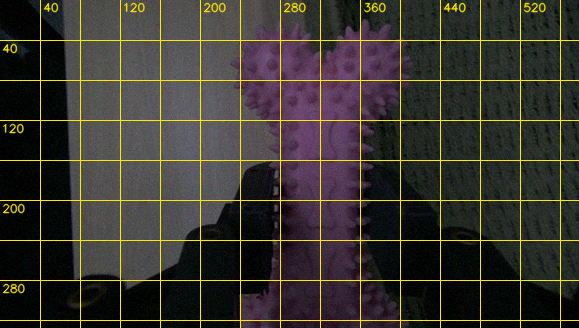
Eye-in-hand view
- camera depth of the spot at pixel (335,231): 0.078 m.
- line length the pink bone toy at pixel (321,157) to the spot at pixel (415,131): 0.213 m.
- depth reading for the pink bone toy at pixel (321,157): 0.077 m.
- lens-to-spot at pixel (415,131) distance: 0.262 m.
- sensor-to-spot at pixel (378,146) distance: 0.261 m.
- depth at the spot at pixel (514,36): 0.268 m.
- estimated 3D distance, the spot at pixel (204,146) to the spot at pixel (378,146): 0.159 m.
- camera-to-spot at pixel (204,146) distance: 0.276 m.
